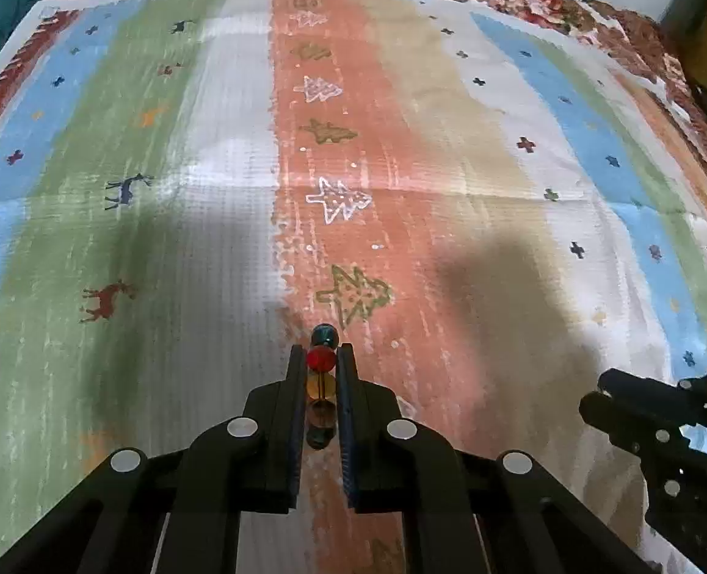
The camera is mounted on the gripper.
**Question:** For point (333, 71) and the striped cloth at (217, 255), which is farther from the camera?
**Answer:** point (333, 71)

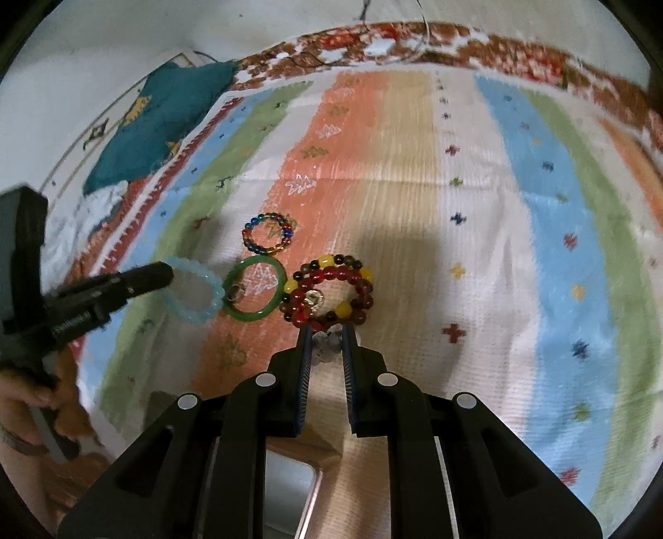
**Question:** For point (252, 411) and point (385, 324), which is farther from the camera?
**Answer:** point (385, 324)

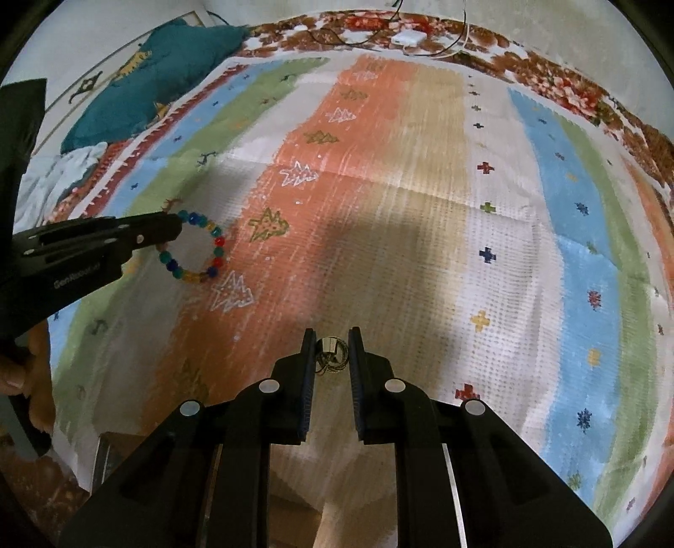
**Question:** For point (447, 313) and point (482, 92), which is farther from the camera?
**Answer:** point (482, 92)

